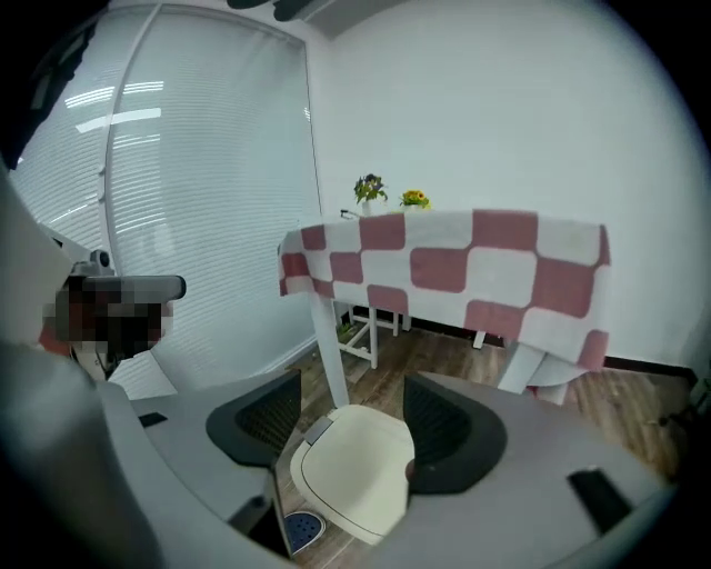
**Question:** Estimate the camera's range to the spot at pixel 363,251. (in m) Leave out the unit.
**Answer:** 0.294

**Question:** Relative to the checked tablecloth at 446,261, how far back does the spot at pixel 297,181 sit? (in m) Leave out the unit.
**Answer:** 0.651

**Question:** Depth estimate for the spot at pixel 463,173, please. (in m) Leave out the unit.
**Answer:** 0.698

